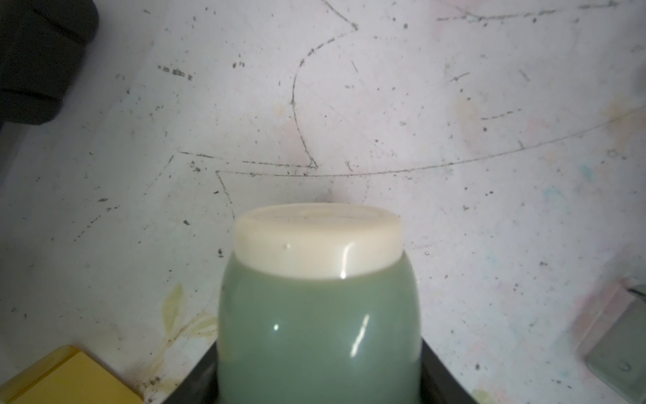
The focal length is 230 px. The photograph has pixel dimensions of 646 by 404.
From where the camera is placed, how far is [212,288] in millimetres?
134

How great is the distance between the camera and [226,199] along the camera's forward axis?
13.0cm

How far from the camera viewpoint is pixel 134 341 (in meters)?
0.138

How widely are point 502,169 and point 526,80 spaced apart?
0.045 metres

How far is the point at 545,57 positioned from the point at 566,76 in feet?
0.049

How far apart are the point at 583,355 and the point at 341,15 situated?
22.7 cm

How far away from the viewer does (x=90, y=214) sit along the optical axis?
0.132 metres

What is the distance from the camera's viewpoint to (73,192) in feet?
0.431

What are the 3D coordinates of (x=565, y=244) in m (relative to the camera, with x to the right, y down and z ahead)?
(0.139, 0.026, 0.127)

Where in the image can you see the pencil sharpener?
(318, 308)

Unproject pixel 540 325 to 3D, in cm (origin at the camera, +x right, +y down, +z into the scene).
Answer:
(12.8, 7.0, 13.1)

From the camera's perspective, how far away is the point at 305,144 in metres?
0.126

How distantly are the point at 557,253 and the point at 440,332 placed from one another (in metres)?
0.077

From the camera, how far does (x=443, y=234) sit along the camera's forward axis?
128mm

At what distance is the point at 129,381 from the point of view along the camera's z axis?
0.458 ft
